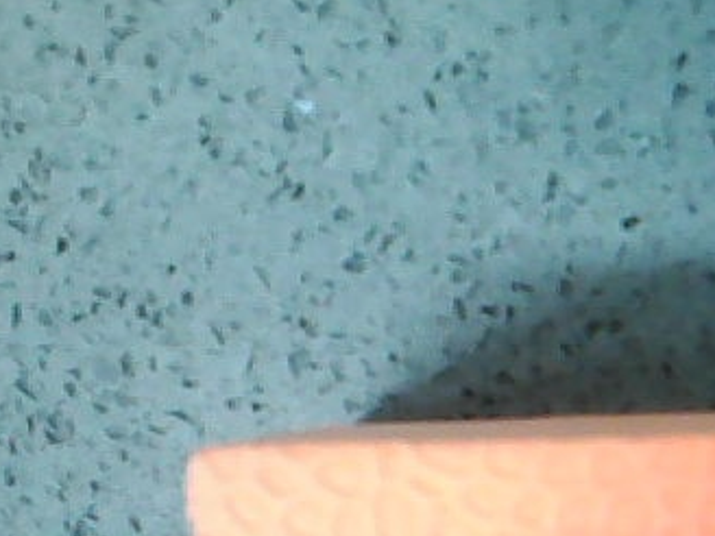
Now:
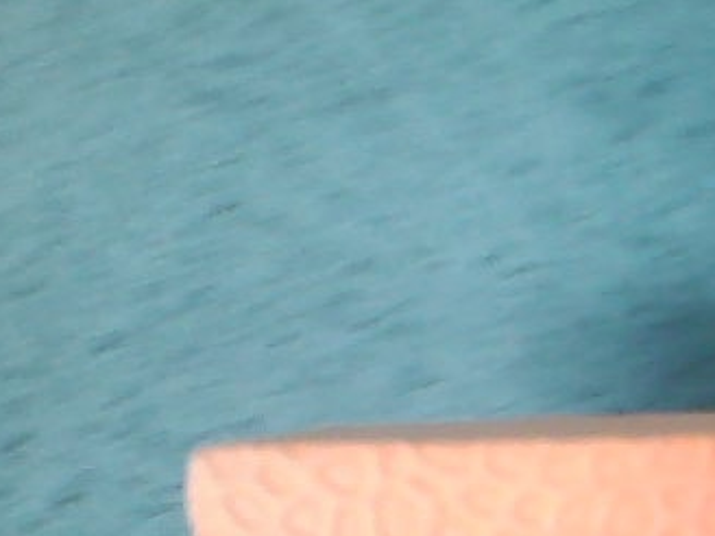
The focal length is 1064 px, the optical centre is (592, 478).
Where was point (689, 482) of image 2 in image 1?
moved
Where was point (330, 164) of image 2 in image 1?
out of view
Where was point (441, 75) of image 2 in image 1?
out of view
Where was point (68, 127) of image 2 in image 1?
out of view
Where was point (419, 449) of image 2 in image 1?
moved
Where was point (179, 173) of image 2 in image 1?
out of view
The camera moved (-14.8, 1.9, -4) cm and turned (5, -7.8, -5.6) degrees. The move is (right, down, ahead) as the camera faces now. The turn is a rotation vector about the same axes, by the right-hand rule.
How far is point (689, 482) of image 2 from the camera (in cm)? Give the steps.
Match in image 1: it moved, so can't triangulate
Depth by eye ≈ 7.4 cm
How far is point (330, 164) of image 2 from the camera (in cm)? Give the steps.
Match in image 1: out of view, so can't triangulate
Depth by eye ≈ 20.0 cm
